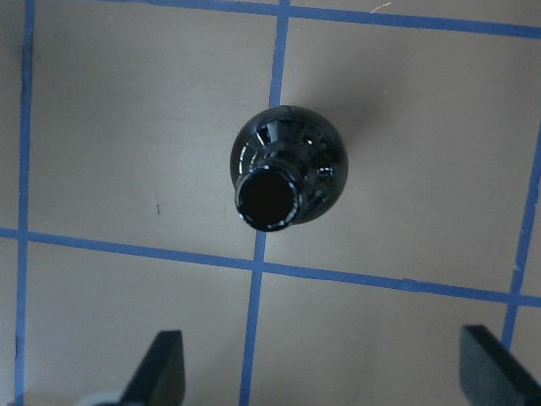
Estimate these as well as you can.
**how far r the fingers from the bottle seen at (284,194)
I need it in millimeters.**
54

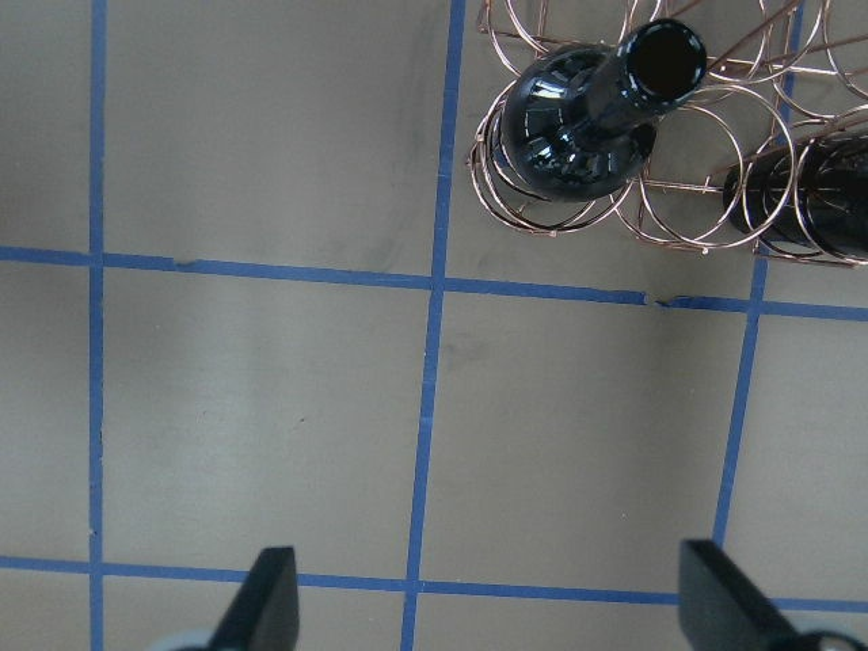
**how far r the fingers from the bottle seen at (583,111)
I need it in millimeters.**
173

